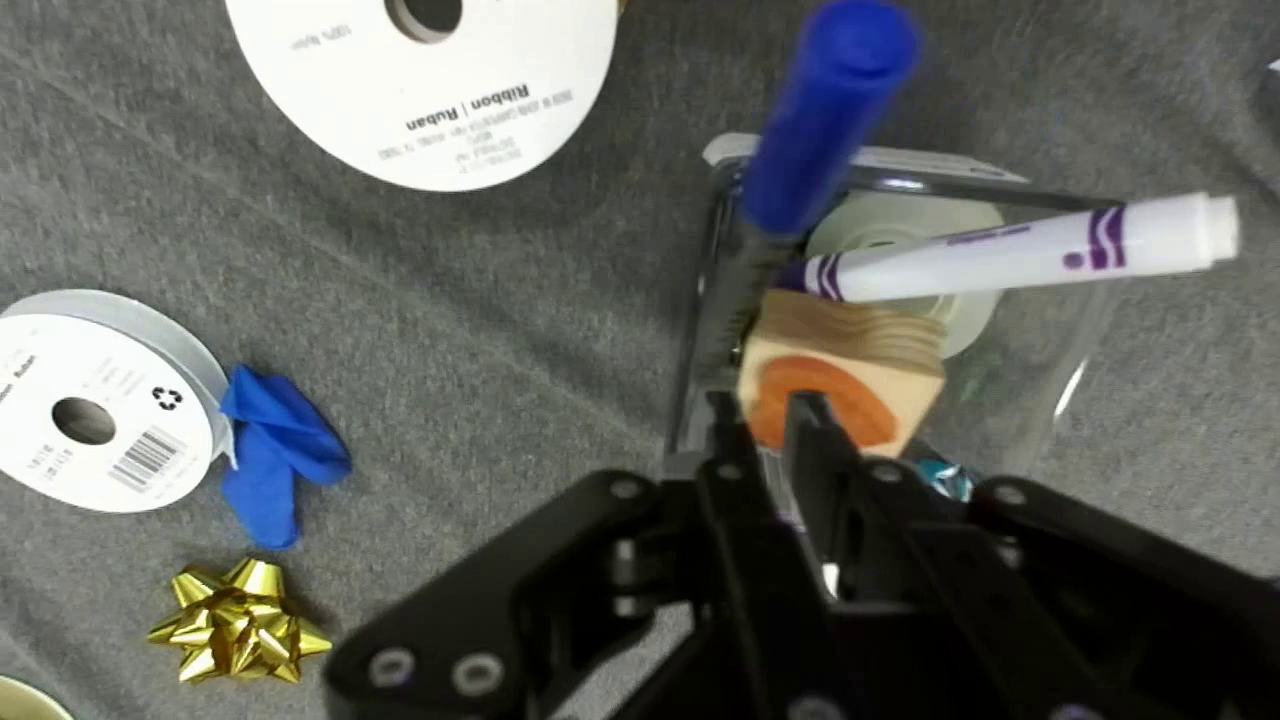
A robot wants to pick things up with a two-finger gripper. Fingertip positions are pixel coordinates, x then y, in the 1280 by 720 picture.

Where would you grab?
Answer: [[142, 630], [319, 596]]

